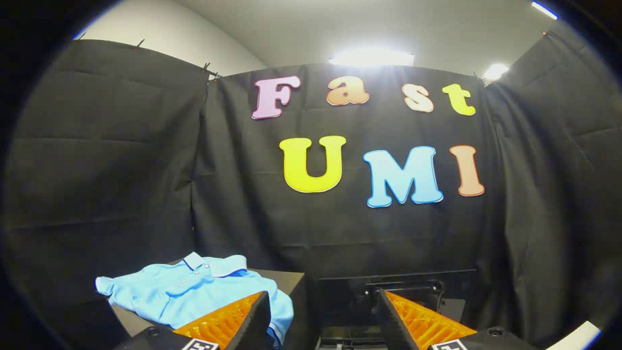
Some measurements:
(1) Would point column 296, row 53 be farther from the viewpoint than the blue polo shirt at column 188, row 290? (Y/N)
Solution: Y
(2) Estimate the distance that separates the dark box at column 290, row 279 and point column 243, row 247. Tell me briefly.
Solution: Around 0.684 m.
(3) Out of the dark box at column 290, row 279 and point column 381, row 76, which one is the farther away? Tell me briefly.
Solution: Farther: point column 381, row 76
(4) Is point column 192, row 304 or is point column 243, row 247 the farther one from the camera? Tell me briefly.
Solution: Point column 243, row 247, by depth.
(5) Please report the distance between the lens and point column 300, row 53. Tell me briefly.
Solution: It's 2.699 m away.
